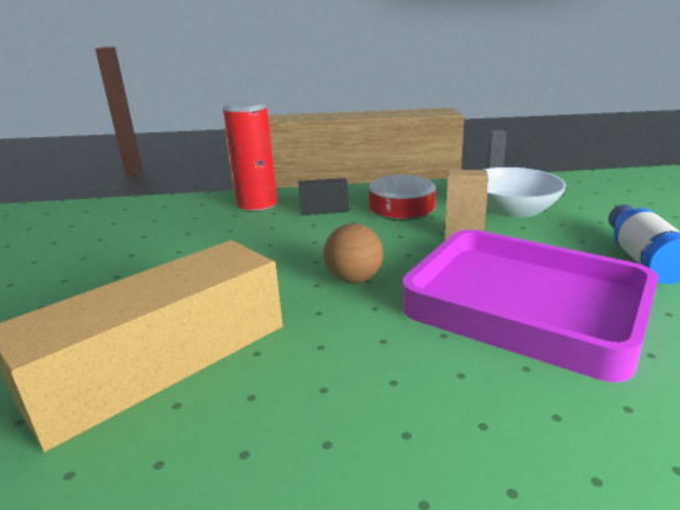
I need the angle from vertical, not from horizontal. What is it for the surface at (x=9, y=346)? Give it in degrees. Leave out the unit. 90
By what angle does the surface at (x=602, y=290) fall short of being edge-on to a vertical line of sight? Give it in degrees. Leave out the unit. 90
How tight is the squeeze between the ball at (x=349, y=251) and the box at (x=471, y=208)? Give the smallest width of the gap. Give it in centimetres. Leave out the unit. 10.2
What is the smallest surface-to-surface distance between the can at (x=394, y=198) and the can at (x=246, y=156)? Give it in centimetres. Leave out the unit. 12.5
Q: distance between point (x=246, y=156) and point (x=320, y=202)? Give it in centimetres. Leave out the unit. 10.6
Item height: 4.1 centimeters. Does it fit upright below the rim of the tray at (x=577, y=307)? no
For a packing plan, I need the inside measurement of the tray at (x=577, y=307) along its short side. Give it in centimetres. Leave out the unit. 12.9
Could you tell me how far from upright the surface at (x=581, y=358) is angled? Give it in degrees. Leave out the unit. 0
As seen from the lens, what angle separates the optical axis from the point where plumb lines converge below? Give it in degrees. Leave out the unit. 64
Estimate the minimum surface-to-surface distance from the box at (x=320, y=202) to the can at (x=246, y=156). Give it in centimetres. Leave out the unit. 3.7
